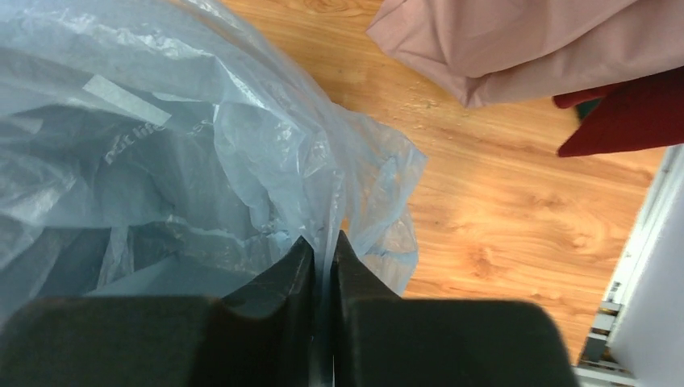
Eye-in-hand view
Of point x=61, y=181 and point x=234, y=301, the one farther from the camera is point x=61, y=181.
Of point x=541, y=26 and point x=667, y=355, the one farther from the camera is point x=667, y=355.
Of point x=549, y=299 and point x=76, y=259, the one farther from the camera is point x=549, y=299.
The depth of point x=464, y=213 is 41 centimetres.
